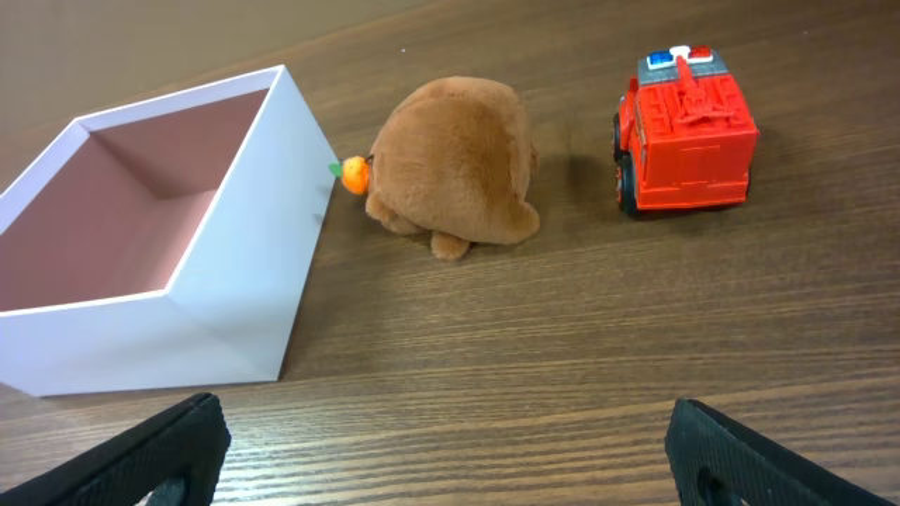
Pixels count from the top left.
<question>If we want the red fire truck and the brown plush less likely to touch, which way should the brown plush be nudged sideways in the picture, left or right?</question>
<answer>left</answer>
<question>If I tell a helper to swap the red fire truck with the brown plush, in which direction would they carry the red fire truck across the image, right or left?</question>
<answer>left</answer>
